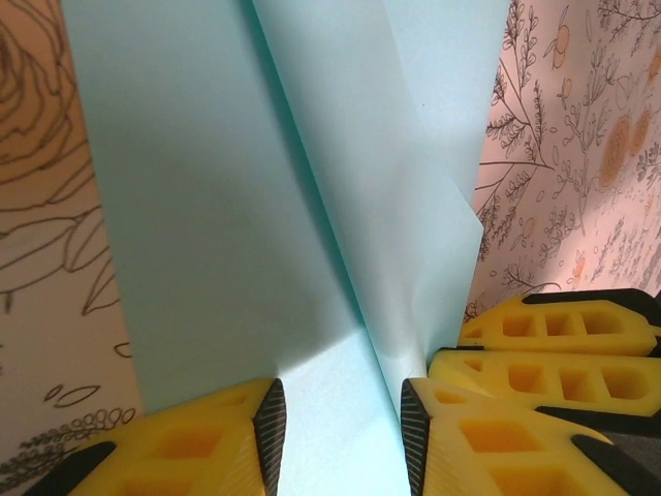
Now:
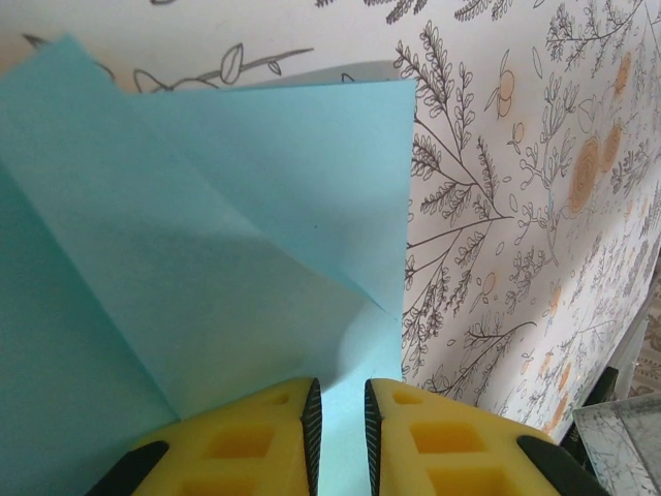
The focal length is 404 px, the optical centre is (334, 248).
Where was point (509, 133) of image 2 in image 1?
[559, 86]
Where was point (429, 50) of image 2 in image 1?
out of view
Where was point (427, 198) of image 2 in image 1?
[491, 123]
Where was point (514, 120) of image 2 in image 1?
[565, 75]
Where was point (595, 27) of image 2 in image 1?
[638, 7]
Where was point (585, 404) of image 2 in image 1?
hidden
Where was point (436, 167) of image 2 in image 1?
[501, 97]
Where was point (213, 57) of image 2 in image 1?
out of view
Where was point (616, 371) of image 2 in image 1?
hidden
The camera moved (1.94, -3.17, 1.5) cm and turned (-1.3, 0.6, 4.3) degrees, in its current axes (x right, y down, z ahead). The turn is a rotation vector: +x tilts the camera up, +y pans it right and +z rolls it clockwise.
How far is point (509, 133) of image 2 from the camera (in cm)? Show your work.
Same point in image 1: (559, 86)
Lens distortion: small
Without the rotation = (559, 86) rotated by (1.3, -0.6, -4.3) degrees = (543, 60)
Shift in y = 60 - 133 = -73 px
Pixels from centre = 60 - 248 = -188 px
Depth = (focal length · move down - pixels from centre · move ahead) / shift = (404 · (-3.17) - (-188) · 1.5) / (-73) = (-1280.68 - (-282)) / (-73) = -998.68 / (-73) = 13.7 cm
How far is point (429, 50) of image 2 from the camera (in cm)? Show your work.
Same point in image 1: out of view, so can't triangulate
Depth ≈ 9.3 cm
